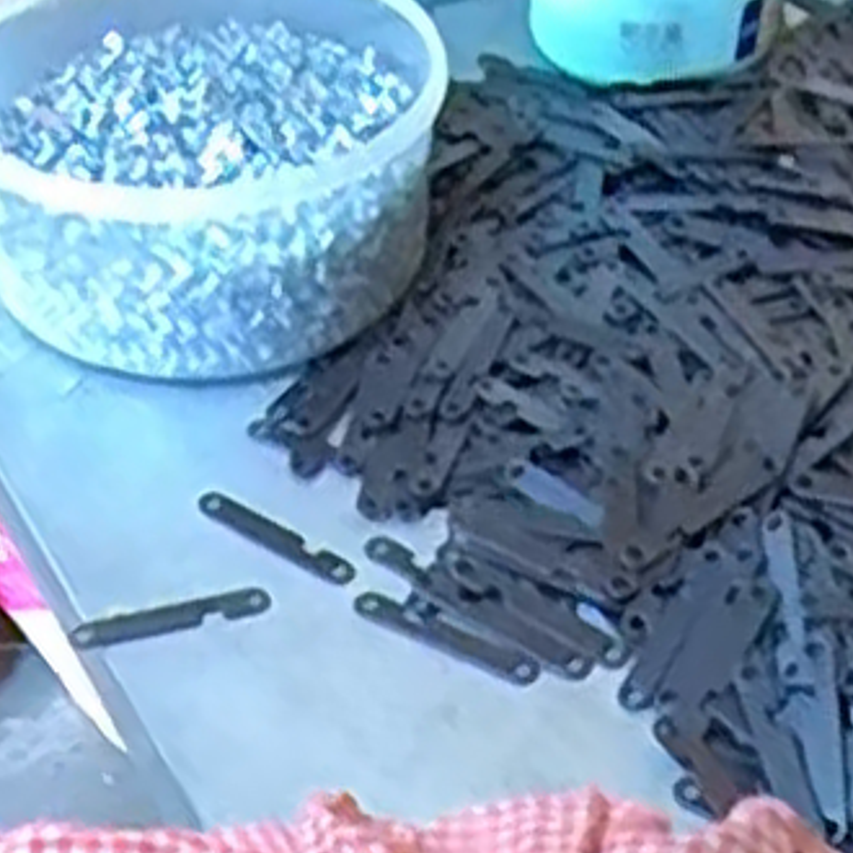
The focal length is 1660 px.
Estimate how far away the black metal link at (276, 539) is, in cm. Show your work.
Endpoints: (199, 497), (353, 581)
True size ~ 4.8 cm
Size in the image = sqrt((353 - 199)**2 + (581 - 497)**2) = 175 px
Distance from the camera = focal length * true size / size in the image = 1660 * 4.8 / 175 = 45.5 cm
